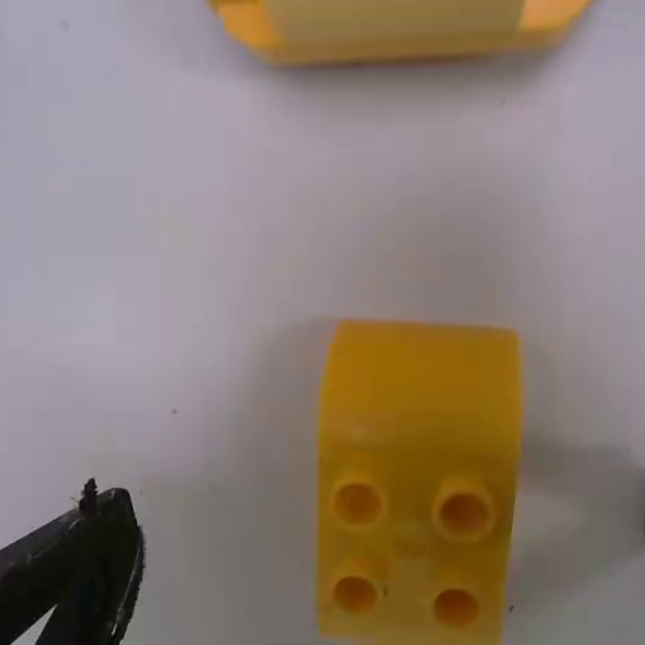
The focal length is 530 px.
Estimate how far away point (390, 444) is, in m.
0.079
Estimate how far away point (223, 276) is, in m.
0.101
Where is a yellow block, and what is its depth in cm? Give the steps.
Location: (421, 469)
Edges: (317, 483), (516, 483)
Apparent size = 516 - 317 = 199 px
Actual size ≈ 3.0 cm
Distance = focal length × actual size / apparent size = 530 × 3.0 / 199 = 8.0 cm
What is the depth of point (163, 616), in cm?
11.9
